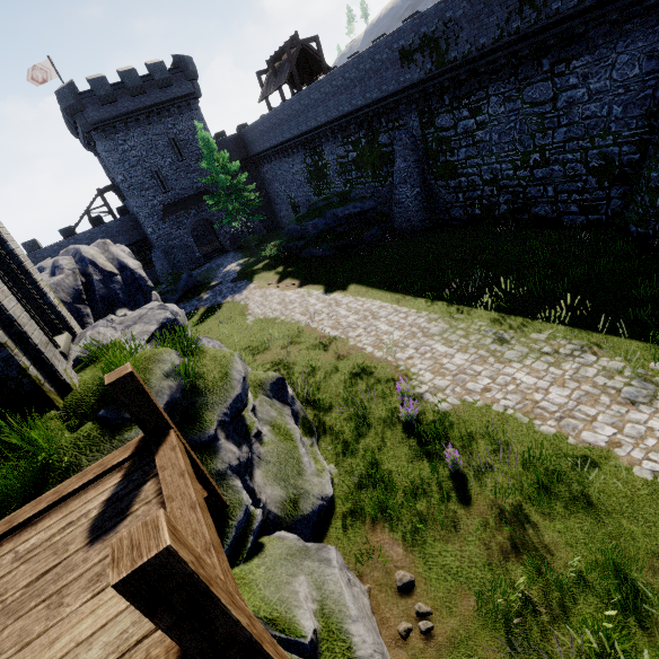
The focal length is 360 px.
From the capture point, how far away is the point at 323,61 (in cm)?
2913

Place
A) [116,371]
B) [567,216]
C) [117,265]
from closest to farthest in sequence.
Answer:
[116,371] → [117,265] → [567,216]

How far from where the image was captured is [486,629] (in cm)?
521

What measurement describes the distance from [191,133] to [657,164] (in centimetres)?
3544

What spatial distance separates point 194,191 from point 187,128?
561 cm

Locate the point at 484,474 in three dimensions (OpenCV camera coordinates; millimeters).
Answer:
(3102, 2923, 7293)

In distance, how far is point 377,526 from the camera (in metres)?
7.03

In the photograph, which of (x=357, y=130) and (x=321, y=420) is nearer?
(x=321, y=420)

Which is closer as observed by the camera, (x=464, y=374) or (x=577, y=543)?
(x=577, y=543)

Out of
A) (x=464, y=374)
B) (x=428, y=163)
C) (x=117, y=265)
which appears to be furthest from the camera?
(x=428, y=163)

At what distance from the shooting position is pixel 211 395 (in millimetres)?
6921

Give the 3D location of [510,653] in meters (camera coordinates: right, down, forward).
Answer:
(2.46, 4.44, 4.92)

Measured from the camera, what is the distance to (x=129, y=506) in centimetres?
400

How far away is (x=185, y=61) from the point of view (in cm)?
3230

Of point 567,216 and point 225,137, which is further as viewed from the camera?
point 225,137

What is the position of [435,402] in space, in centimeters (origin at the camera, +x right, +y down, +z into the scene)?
(273, 191, 947)

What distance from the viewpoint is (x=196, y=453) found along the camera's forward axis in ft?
20.0

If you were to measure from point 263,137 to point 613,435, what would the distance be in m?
36.9

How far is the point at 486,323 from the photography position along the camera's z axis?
39.3 feet

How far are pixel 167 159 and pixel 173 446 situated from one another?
3691 cm

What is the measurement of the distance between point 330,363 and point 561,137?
1387cm

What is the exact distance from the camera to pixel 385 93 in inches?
835

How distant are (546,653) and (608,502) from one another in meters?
2.65
